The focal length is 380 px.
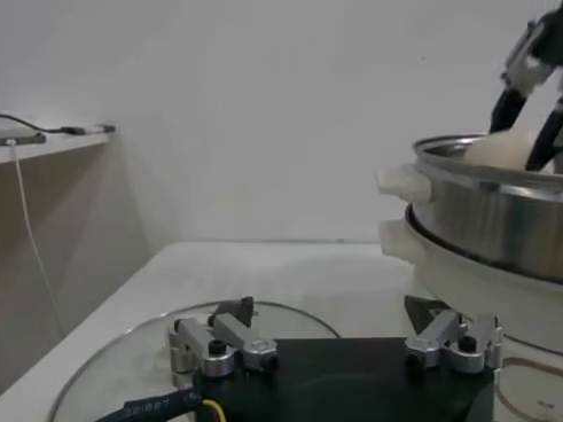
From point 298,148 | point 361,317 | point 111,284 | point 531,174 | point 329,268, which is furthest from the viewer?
point 111,284

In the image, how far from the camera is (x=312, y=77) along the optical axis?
633 mm

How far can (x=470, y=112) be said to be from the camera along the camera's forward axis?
609 mm

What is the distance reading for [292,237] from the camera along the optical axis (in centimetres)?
71.9

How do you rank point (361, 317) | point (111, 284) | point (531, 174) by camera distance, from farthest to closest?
point (111, 284) → point (361, 317) → point (531, 174)

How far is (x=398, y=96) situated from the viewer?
62.0 centimetres

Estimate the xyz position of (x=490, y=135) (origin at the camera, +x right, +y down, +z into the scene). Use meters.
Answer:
(0.192, -0.069, 0.332)

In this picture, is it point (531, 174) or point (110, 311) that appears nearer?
point (531, 174)

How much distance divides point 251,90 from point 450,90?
334mm

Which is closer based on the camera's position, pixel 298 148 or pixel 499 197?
pixel 499 197

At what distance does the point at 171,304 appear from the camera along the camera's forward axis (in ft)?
1.713

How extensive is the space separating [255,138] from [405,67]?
0.281 meters

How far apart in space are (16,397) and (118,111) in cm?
48.1

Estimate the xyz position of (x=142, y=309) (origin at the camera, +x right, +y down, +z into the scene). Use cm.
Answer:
(-18.3, 13.0, 51.3)

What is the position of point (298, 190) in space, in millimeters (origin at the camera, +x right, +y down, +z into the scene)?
(33, -37, 692)

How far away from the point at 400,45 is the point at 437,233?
1.335ft

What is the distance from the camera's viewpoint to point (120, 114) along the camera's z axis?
0.699 meters

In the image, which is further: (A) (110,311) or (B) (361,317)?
(A) (110,311)

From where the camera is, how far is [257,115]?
664 mm

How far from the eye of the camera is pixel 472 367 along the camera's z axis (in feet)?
0.469

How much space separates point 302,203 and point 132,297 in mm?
321

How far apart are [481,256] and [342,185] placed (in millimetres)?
414

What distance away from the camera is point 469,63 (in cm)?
58.9
